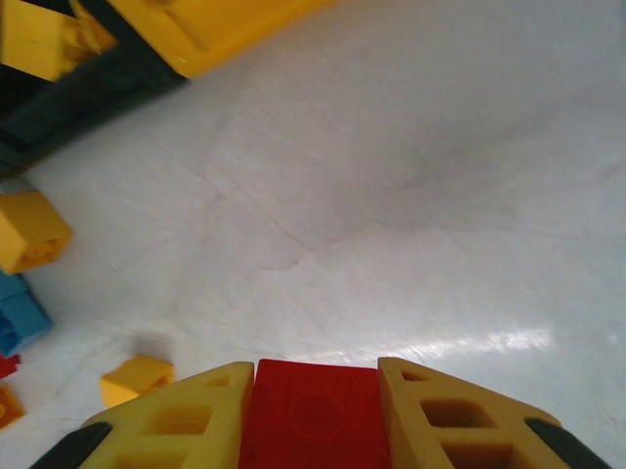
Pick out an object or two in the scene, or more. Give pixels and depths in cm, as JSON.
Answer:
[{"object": "red lego", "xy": [315, 415], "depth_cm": 7.0}]

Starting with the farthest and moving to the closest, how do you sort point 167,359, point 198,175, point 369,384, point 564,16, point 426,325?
point 167,359
point 198,175
point 426,325
point 564,16
point 369,384

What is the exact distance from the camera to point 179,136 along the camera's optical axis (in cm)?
20.9

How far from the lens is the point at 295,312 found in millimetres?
207

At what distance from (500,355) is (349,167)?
0.111 meters

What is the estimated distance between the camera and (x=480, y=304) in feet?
0.568

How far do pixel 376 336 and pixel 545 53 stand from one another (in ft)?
0.466

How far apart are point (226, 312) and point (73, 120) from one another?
0.127m

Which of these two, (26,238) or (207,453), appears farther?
(26,238)

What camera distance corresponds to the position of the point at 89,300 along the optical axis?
262 millimetres

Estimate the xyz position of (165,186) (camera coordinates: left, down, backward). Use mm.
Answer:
(82, -28, -219)

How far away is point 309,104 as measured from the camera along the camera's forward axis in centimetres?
18.1

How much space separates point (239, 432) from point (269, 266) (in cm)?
14.8

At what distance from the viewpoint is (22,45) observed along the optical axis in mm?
188

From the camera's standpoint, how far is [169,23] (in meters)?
0.145

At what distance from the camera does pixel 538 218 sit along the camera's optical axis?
0.158m

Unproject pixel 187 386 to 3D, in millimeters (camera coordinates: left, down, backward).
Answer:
(24, 30, -76)

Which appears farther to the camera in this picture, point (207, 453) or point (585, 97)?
point (585, 97)
